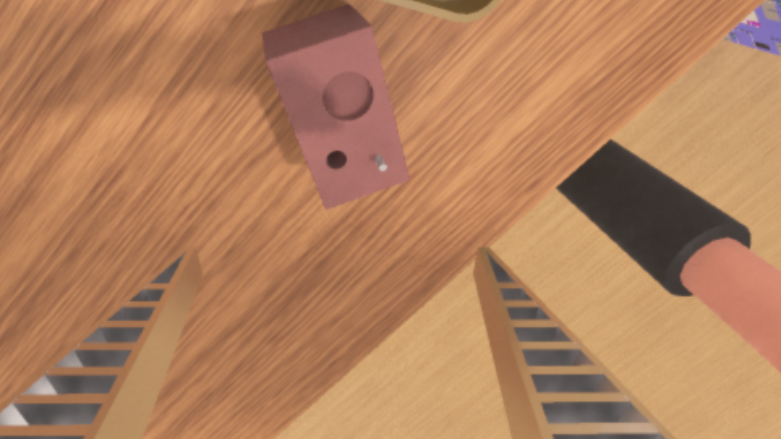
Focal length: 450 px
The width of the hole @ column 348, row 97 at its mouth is 1 inch.
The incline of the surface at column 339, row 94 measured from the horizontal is 0°.
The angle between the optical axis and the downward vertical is 39°.
